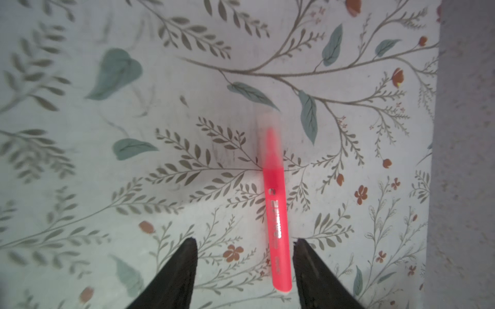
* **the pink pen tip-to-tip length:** 12 cm
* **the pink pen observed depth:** 13 cm
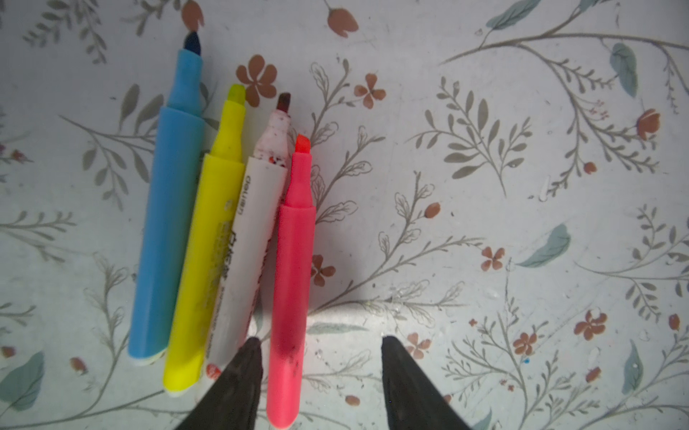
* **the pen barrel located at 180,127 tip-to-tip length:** 9 cm
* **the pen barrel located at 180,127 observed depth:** 9 cm
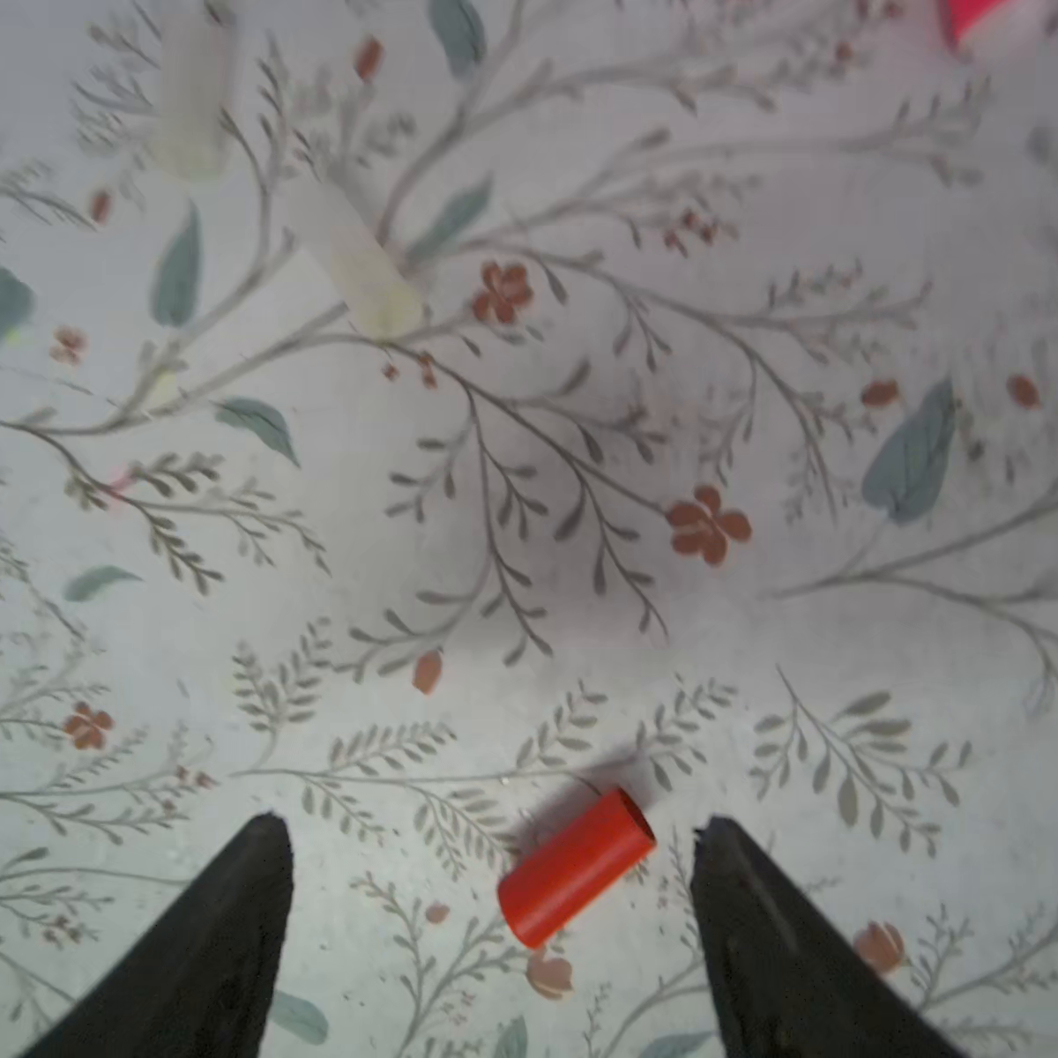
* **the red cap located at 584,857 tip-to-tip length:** 4 cm
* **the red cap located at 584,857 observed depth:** 14 cm
